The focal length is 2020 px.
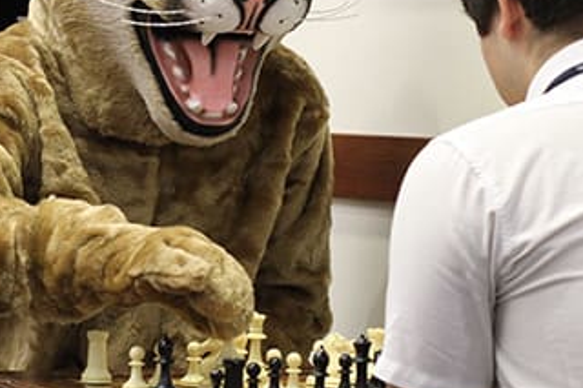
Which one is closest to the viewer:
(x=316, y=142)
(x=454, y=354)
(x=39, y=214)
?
(x=454, y=354)

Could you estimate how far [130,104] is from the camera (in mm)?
2911

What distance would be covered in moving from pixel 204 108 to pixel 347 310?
0.80 meters

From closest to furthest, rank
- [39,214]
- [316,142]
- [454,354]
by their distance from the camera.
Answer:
[454,354] → [39,214] → [316,142]

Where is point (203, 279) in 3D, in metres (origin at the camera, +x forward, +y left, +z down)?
(2.37, 0.10, 0.10)

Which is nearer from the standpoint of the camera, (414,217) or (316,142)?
(414,217)

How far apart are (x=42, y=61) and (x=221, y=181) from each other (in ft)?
1.05

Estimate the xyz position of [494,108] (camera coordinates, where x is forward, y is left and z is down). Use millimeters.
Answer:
(3114, -312, -132)

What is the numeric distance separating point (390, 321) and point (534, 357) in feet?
0.50

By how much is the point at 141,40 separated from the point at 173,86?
79 mm

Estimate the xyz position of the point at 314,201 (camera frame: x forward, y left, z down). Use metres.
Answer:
(3.12, -0.03, 0.01)

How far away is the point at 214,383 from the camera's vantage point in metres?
2.39

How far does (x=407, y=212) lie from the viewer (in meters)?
1.89

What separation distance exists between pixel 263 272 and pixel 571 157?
4.35 ft

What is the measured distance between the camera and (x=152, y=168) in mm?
2965

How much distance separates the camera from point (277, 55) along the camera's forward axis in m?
3.11

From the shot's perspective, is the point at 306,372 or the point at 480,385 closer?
the point at 480,385

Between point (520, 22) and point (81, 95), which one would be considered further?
point (81, 95)

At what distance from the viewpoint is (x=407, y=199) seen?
1.89 metres

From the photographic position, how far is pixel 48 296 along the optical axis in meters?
2.55

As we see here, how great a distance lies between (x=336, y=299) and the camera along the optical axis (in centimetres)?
359

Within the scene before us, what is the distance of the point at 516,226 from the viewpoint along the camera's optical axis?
6.00 feet

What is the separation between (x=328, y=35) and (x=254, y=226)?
2.29 feet
